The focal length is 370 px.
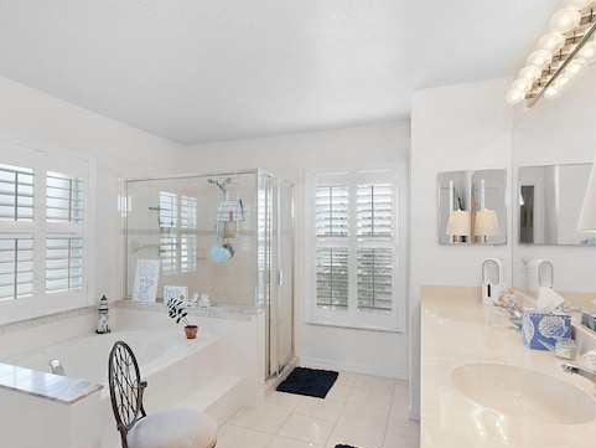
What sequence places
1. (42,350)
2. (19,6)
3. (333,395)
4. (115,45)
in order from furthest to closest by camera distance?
(333,395) → (42,350) → (115,45) → (19,6)

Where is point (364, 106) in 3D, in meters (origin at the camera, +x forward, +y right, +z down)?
(3.19, 0.55, -0.99)

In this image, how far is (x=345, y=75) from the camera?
8.43ft

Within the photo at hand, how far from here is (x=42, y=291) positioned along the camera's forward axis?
2.60 metres

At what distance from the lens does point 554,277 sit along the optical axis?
6.11 ft

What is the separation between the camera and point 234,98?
2943mm

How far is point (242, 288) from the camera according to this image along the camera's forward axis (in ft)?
10.5

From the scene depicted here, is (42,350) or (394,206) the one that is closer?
(42,350)

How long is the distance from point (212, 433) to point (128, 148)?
9.35ft

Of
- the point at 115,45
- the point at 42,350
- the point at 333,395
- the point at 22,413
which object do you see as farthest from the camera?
the point at 333,395

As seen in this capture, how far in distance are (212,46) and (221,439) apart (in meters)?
2.52

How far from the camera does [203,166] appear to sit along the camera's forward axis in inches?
170

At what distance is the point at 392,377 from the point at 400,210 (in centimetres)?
164

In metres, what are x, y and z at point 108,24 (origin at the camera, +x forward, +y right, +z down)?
(1.84, -0.98, -1.03)

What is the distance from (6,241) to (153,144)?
1.85m

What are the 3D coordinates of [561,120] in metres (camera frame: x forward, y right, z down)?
(1.81, 1.20, -0.47)

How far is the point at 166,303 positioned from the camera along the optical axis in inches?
129

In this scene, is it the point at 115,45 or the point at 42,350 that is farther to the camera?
the point at 42,350

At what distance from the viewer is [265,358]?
3195 millimetres

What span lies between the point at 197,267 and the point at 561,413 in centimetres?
287

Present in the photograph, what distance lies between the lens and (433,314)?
2246 mm

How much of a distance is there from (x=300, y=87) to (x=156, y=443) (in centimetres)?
240
